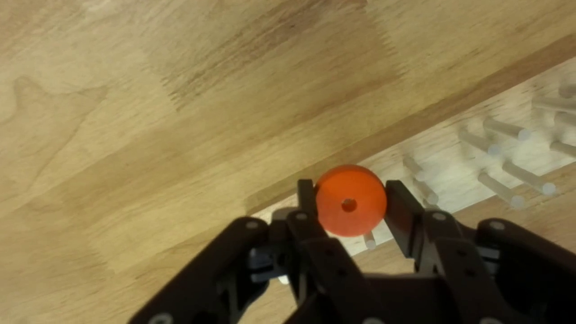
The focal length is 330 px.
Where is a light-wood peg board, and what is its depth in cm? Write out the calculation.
Pixel: (452, 162)
Edge pixels: (466, 110), (501, 182)
Size in the image = sqrt((501 - 466)**2 + (182 - 110)**2) = 80 px
Actual size ~ 5.0 cm
Depth = focal length * actual size / size in the image = 330 * 5.0 / 80 = 20.6 cm
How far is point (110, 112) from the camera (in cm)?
21.5
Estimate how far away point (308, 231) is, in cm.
11.5
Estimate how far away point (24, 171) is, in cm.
23.3
